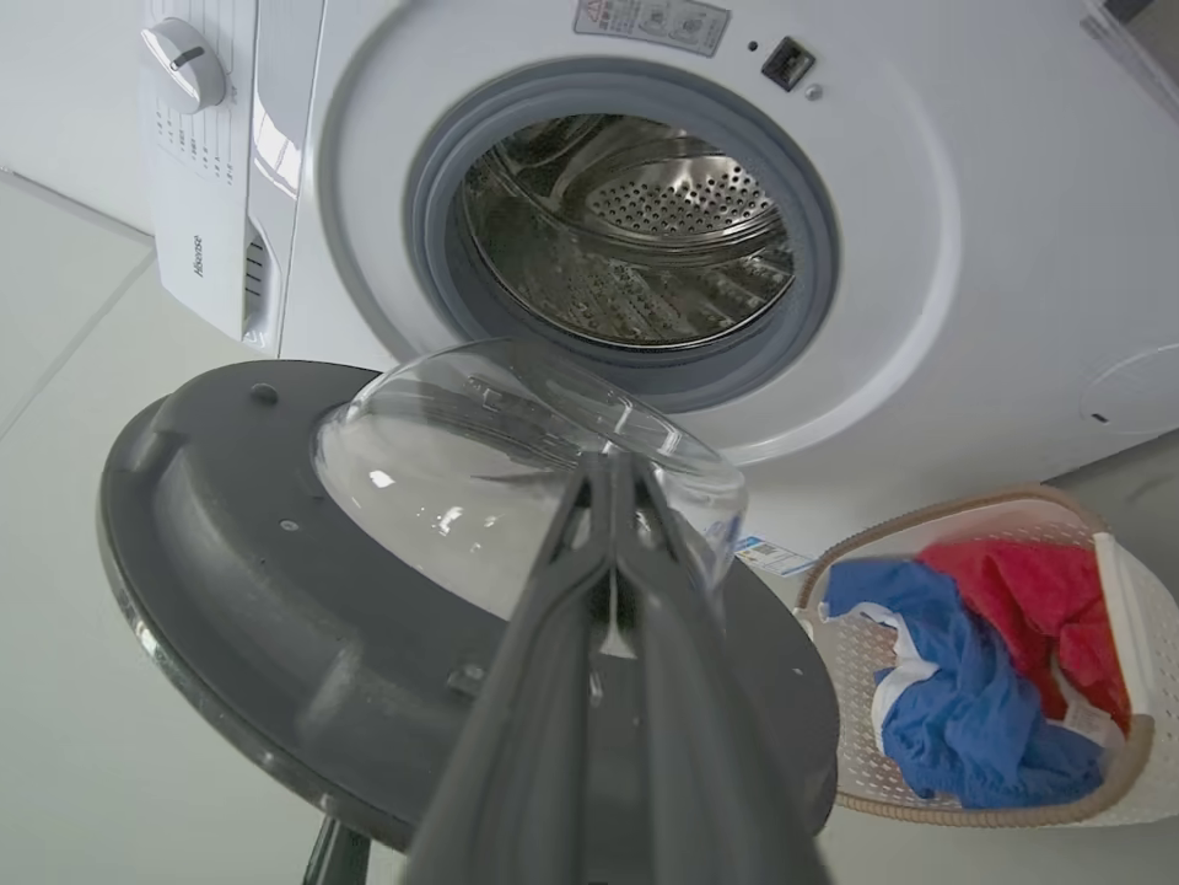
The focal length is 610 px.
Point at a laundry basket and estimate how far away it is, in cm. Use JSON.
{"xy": [1162, 770], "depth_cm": 34.5}
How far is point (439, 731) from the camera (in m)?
0.207
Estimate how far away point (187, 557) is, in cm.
24.1
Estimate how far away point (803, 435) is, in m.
0.584
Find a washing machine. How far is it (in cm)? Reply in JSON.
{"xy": [878, 223], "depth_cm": 40.1}
